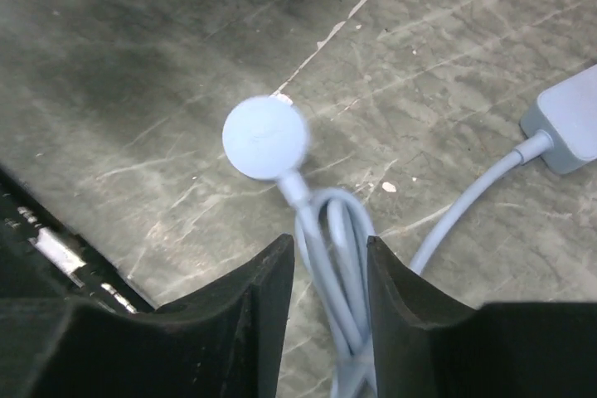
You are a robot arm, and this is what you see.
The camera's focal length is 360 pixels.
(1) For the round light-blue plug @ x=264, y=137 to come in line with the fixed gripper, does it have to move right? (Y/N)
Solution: Y
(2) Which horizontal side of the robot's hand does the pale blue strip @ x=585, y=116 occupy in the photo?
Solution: Right
